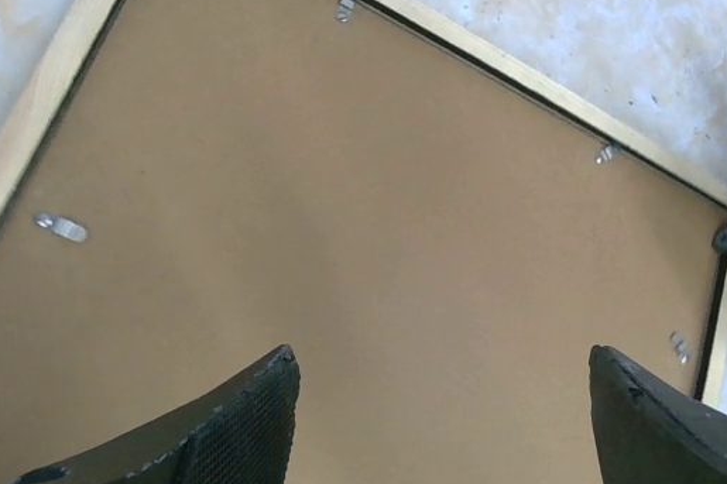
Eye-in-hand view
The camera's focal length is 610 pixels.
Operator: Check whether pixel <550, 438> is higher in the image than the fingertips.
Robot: No.
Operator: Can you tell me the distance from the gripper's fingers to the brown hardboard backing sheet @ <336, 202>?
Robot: Close to 8.5 inches.
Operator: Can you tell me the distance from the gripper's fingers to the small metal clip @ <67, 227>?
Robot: Close to 9.2 inches.
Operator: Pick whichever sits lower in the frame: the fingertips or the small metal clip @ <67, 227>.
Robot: In the frame, the fingertips appear lower than the small metal clip @ <67, 227>.
